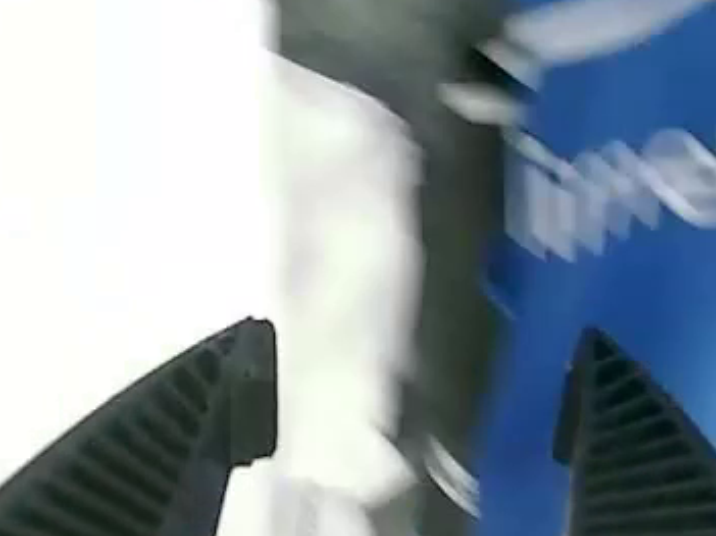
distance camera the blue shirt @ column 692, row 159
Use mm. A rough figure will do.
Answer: Roughly 169 mm from the viewpoint.
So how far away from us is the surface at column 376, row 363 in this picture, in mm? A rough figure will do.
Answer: Depth: 200 mm.
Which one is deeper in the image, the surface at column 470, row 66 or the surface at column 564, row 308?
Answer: My answer is the surface at column 470, row 66.
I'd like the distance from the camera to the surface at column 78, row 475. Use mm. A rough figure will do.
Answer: The camera is 99 mm from the surface at column 78, row 475.
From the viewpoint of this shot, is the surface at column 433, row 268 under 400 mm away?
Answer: yes
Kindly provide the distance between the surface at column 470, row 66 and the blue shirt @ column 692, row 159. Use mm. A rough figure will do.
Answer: 61 mm or so.
